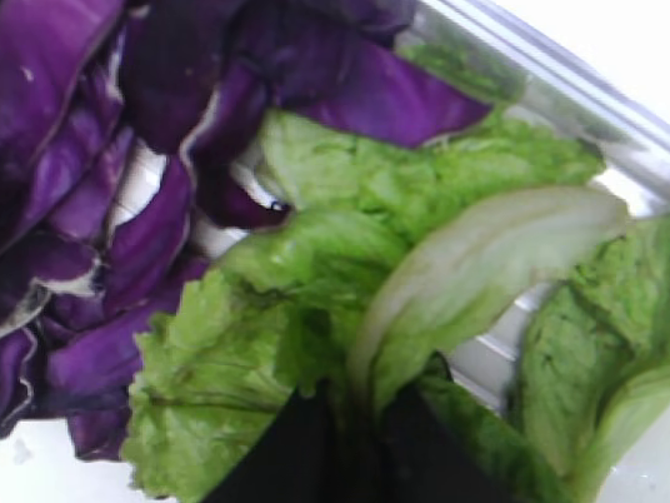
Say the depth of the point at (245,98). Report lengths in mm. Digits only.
108
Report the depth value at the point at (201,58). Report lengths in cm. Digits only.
10.2
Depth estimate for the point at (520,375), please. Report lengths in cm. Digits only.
13.0
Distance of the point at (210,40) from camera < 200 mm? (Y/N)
Y
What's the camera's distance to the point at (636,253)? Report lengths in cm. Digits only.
11.5
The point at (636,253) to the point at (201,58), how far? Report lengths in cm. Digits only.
8.7
